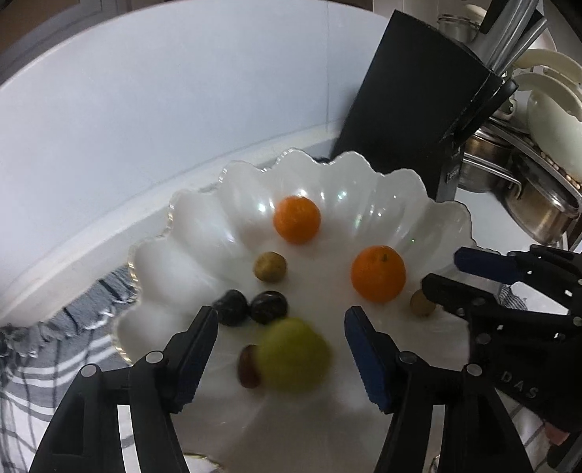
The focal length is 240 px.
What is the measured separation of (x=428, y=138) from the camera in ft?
0.628

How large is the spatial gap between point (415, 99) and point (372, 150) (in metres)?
0.085

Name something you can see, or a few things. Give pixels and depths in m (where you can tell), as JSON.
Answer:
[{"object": "striped cloth", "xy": [47, 355]}, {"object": "blurred green fruit", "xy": [294, 355]}, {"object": "small tan fruit", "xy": [270, 266], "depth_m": 0.196}, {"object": "white scalloped bowl", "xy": [422, 200], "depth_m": 0.210}, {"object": "reddish-brown fruit", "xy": [247, 368], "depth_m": 0.145}]

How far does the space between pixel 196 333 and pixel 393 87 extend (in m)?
0.257

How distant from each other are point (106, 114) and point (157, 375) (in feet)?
0.707

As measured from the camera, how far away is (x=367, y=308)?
18.9 cm

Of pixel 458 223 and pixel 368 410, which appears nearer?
pixel 368 410

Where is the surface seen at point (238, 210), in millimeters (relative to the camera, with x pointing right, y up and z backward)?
(-49, 25, -225)

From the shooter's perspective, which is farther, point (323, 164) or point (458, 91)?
point (323, 164)

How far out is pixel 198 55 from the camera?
171mm

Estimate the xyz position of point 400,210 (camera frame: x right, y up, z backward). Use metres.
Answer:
(0.108, 0.026, -0.223)

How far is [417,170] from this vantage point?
0.718ft

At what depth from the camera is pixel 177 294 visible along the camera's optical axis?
17.0 centimetres

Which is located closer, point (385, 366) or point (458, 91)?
point (385, 366)

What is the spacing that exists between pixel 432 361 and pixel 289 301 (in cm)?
12.8

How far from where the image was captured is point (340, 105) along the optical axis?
32.0 centimetres

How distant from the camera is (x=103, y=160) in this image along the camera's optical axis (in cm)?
17.2

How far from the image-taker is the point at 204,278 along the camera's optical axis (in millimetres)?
195
